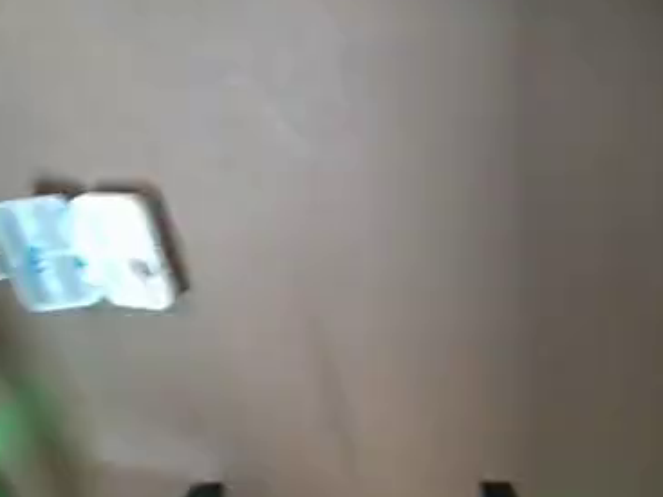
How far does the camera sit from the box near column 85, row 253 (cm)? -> Roughly 64.9 centimetres
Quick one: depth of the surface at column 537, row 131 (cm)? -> Roughly 43.8 centimetres
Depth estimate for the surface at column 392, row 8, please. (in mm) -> Roughly 439 millimetres
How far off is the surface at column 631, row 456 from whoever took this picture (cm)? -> Roughly 53.1 centimetres
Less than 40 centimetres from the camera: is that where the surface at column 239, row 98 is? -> Nope
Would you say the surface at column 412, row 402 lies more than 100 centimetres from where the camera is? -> Nope
